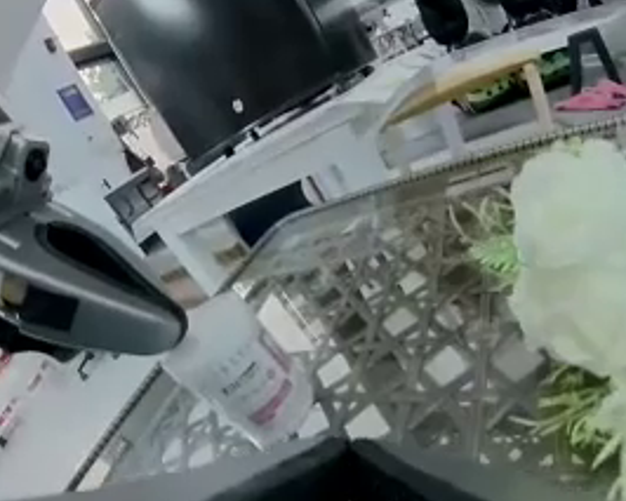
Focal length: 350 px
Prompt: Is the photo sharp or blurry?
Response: The photo is rather blurry, with little fine detail.

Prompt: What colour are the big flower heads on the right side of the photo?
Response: White with a pale green tint

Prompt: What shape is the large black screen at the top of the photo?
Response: It is a flat rectangle, seen at a tilt.

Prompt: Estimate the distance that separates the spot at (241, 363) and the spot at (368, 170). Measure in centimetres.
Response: 40.6 cm

